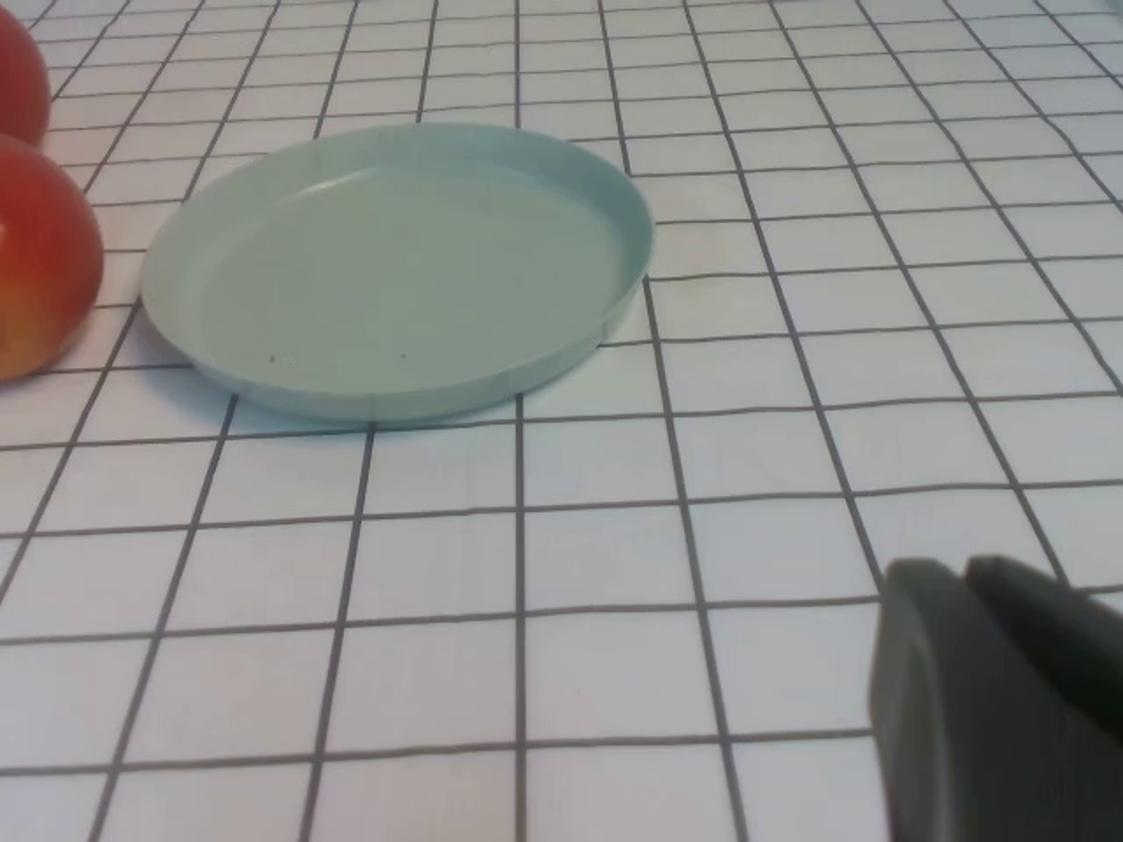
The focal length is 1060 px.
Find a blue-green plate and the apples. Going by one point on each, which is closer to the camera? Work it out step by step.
Blue-green plate: pixel (395, 264), depth ≈ 43.1 cm
Apples: pixel (35, 246), depth ≈ 35.2 cm
Depths: 35.2 < 43.1
Closer to the camera: apples
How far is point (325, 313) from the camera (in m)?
0.406
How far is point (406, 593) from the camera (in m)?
0.306
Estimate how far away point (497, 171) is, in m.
0.475
